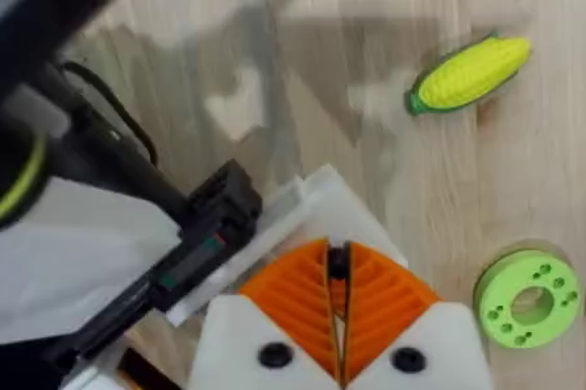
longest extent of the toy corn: 9 cm
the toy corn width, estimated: 4 cm
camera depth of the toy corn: 33 cm
